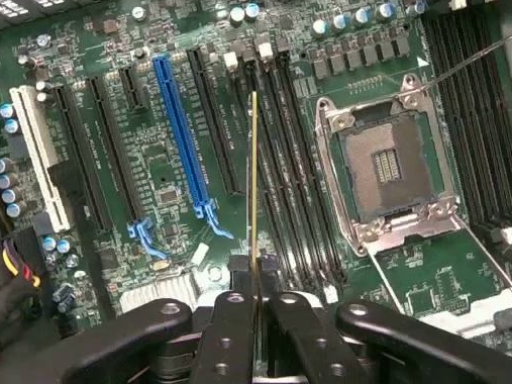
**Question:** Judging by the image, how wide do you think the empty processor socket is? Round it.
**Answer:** 8 centimeters

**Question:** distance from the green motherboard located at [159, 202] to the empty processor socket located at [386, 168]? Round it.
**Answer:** 14 centimeters

